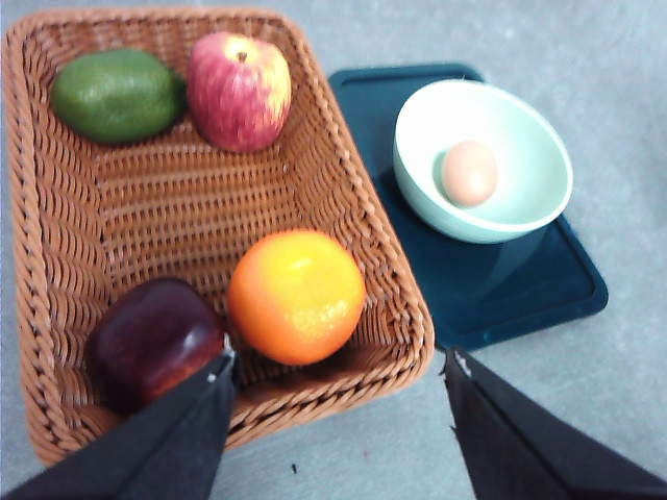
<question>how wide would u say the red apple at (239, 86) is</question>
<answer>It's about 67 millimetres across.</answer>
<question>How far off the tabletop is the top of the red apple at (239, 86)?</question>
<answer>It reaches 83 millimetres.</answer>
